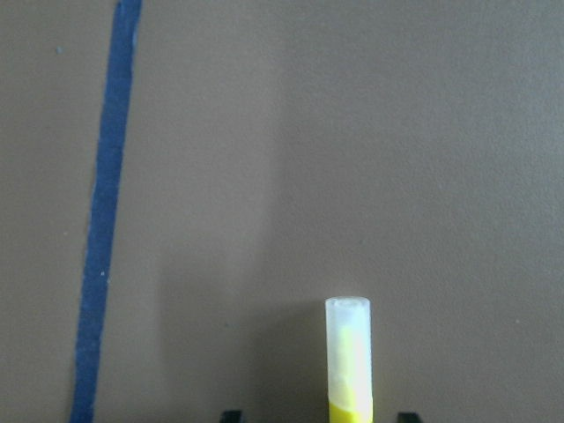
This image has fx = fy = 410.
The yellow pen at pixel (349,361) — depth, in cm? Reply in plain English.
From where the picture was taken, the yellow pen at pixel (349,361) is about 14.2cm away.
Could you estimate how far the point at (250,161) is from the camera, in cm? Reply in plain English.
In this image, the depth of the point at (250,161) is roughly 15.1cm.
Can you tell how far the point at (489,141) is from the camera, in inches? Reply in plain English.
From where the picture was taken, the point at (489,141) is about 5.8in away.
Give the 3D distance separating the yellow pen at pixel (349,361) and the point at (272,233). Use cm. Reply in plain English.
The segment joining the yellow pen at pixel (349,361) and the point at (272,233) has a length of 5.3cm.
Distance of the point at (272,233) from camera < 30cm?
yes
